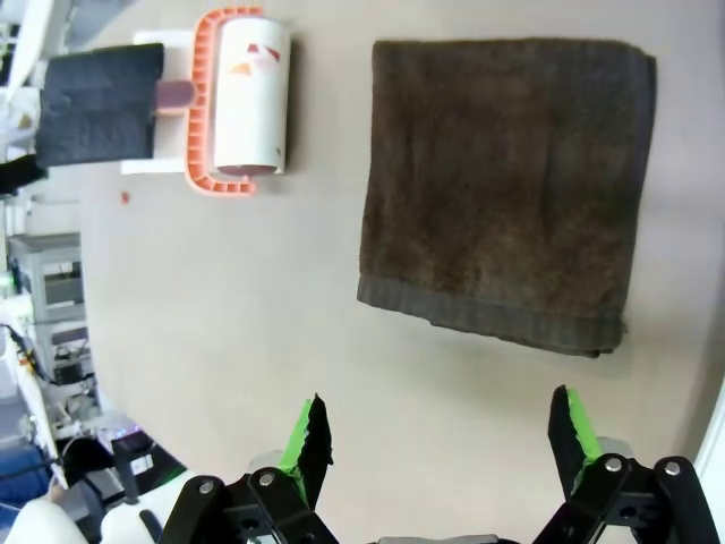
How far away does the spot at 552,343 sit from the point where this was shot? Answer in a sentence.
Relative to the camera, the spot at 552,343 sits at a depth of 18.8 cm.
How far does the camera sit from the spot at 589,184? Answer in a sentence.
The spot at 589,184 lies at roughly 17.0 cm from the camera.
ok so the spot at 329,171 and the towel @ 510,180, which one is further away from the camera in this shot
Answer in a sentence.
Of the spot at 329,171 and the towel @ 510,180, the camera is farther from the spot at 329,171.
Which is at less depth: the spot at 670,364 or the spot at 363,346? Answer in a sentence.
Comparing how far the spot at 670,364 and the spot at 363,346 are from the camera, the nearer is the spot at 670,364.
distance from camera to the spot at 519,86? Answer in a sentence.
Seen from the camera, the spot at 519,86 lies at a depth of 18.1 cm.
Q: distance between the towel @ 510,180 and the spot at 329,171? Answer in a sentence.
The distance separating the towel @ 510,180 and the spot at 329,171 is roughly 12.1 cm.
